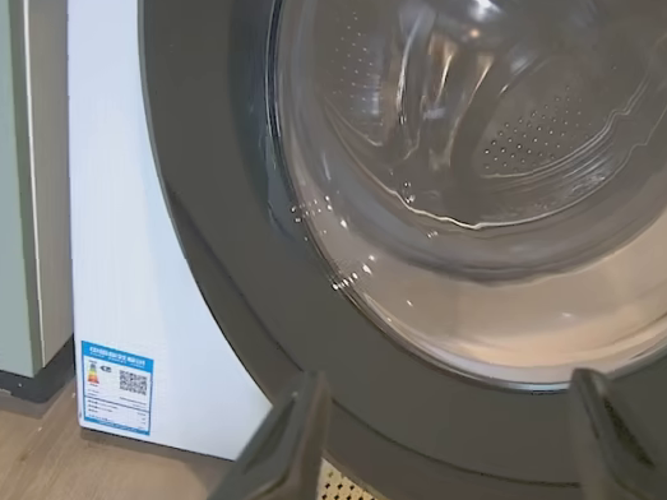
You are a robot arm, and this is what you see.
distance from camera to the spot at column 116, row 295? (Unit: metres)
0.578 m.
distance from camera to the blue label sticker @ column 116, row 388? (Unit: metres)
0.644 m.
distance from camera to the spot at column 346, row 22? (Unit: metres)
0.434 m.
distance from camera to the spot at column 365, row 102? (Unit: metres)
0.464 m.
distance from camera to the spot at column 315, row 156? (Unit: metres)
0.472 m.
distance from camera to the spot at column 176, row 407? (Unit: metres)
0.645 m.
